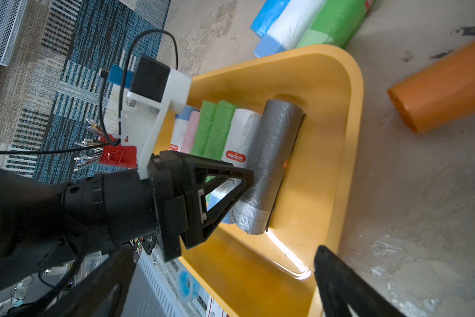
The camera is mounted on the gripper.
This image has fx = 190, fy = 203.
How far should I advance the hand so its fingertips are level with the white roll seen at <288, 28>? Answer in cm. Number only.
21.7
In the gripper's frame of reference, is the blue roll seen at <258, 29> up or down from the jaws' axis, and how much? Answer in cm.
up 11.4
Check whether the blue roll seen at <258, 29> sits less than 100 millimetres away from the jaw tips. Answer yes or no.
no
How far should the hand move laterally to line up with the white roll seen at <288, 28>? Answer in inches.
right 3.2
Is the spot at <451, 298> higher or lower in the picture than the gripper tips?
lower
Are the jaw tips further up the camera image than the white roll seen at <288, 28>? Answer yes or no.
no
